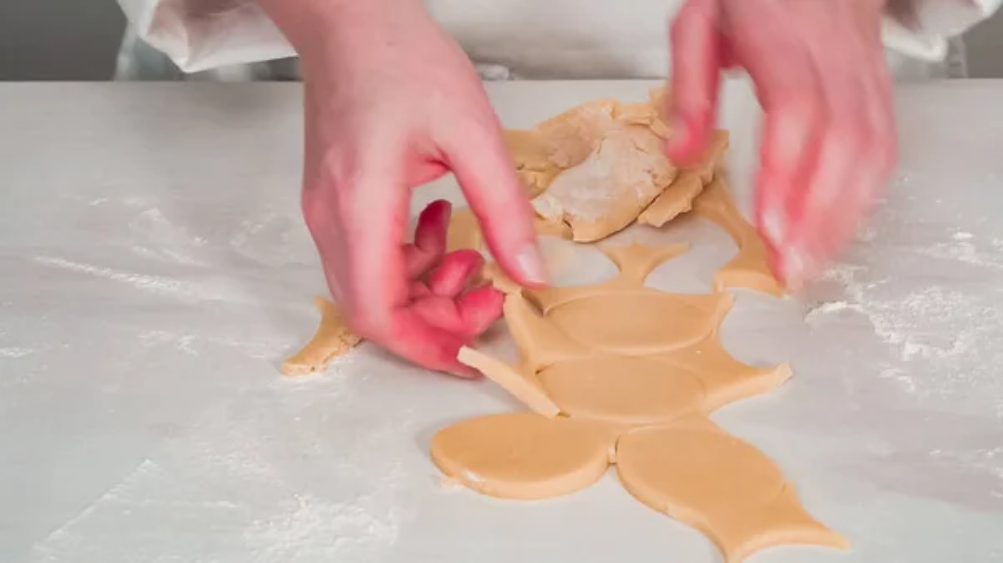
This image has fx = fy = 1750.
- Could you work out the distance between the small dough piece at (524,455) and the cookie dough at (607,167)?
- approximately 208 mm
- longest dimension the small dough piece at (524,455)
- approximately 67 mm
